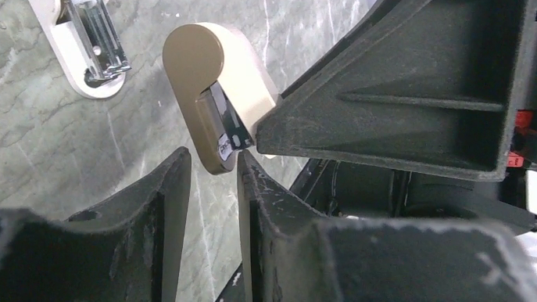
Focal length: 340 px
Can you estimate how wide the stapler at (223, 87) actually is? Roughly 4.0 centimetres.
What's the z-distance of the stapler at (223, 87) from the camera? 13.2 centimetres, roughly.
